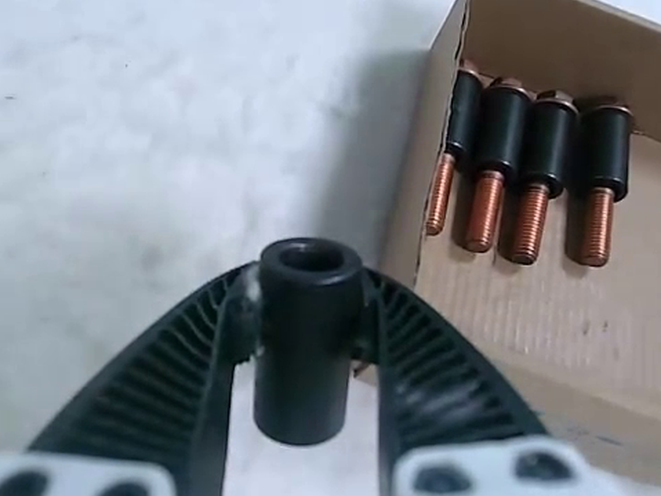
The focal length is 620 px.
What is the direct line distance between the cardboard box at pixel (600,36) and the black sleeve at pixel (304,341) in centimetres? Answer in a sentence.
The black sleeve lies at a distance from the cardboard box of about 17.6 centimeters.
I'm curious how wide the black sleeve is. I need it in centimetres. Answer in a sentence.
To grasp the black sleeve, the gripper must open about 2.0 centimeters.
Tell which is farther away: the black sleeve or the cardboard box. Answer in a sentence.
Between the black sleeve and the cardboard box, the object deeper in the scene is the cardboard box.
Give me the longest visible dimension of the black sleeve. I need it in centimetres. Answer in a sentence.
At full length, the black sleeve measures close to 4.4 centimeters.
